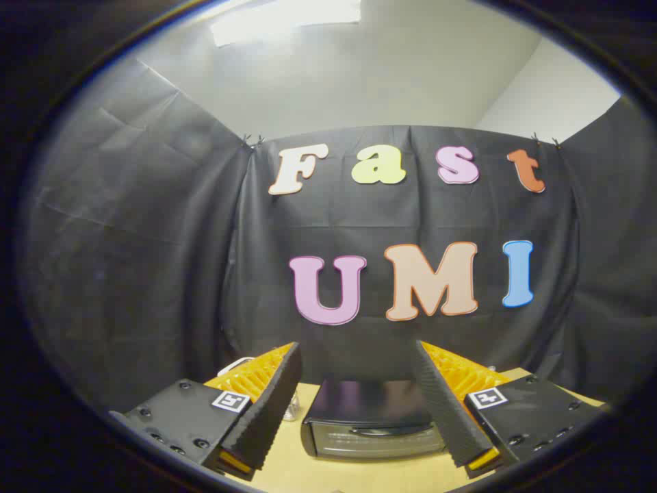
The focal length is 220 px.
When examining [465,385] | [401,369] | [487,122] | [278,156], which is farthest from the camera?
[487,122]

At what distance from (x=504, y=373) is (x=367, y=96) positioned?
2396mm

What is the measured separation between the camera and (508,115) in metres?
1.055

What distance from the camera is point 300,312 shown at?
2.793 ft

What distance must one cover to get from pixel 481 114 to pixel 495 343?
7.735ft

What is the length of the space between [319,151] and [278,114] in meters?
1.204

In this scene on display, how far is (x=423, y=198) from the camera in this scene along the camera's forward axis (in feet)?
2.713

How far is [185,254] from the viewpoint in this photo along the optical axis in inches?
29.87

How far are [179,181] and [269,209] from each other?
0.459 m

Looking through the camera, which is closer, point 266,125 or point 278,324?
point 278,324

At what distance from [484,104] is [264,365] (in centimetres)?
259.6

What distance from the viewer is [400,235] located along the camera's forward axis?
81.2cm

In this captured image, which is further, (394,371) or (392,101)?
(392,101)

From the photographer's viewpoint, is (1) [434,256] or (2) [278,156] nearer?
(1) [434,256]

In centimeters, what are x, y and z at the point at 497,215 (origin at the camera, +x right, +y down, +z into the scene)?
(68.1, -15.8, 71.7)

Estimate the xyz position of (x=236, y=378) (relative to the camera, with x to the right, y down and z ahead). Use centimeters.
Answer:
(-5.0, 7.5, 8.7)

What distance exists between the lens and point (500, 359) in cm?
58.3

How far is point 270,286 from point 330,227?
0.376 m

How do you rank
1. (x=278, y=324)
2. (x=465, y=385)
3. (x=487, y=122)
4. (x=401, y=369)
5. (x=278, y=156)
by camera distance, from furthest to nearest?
(x=487, y=122)
(x=278, y=156)
(x=278, y=324)
(x=401, y=369)
(x=465, y=385)

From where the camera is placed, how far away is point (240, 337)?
2.928 feet

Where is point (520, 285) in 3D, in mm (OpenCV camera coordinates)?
(744, 172, 627)

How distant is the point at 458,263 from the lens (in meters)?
0.724

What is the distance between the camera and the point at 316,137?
1.074 m
